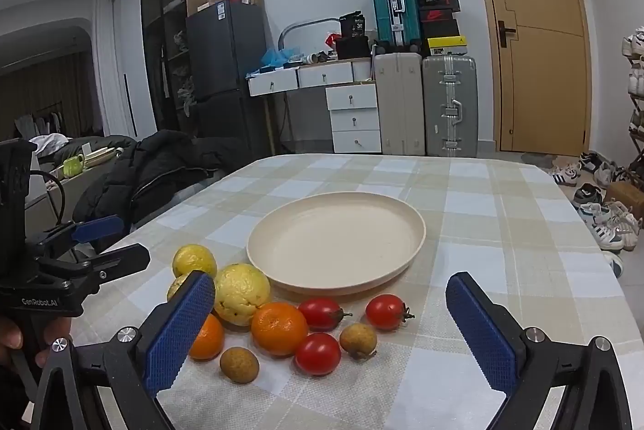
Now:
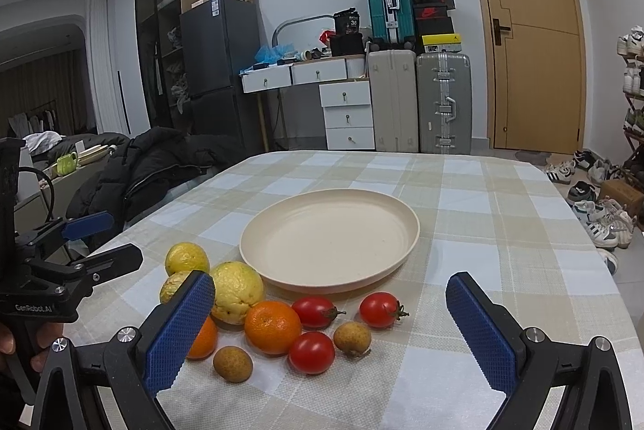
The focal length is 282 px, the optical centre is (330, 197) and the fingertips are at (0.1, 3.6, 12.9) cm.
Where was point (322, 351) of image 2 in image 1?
[328, 352]
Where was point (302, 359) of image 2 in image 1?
[308, 360]
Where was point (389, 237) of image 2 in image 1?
[395, 239]
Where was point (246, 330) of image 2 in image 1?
[253, 331]
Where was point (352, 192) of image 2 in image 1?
[359, 194]
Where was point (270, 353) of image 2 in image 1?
[276, 354]
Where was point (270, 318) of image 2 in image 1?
[276, 319]
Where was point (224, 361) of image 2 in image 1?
[230, 361]
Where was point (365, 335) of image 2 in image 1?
[371, 337]
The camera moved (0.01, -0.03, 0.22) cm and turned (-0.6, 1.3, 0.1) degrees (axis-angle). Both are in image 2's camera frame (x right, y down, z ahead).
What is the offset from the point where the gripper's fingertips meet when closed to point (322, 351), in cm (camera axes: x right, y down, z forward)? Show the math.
In image 1: (328, 352)
Lens distortion: too large to triangulate
Depth: about 15.7 cm
Right of the camera: about -0.5 cm
Down from the camera: about 9.6 cm
Offset = (right, down, depth) - fingertips = (-0.5, 9.6, 15.7) - (0.1, 3.6, 12.9) = (-0.6, 6.0, 2.8) cm
Between the fingers? no
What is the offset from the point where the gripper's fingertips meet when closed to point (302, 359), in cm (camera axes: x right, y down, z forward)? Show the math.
In image 1: (308, 360)
Lens distortion: too large to triangulate
Depth: about 15.5 cm
Right of the camera: about -1.7 cm
Down from the camera: about 10.1 cm
Offset = (right, down, depth) - fingertips = (-1.7, 10.1, 15.5) - (0.1, 3.6, 12.9) = (-1.8, 6.5, 2.6) cm
Between the fingers? no
